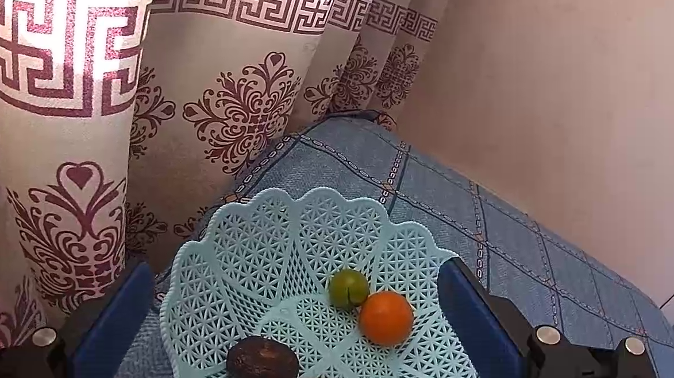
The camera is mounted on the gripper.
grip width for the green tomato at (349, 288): 28 mm.
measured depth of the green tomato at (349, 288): 228 mm.
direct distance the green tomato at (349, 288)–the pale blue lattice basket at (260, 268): 62 mm.
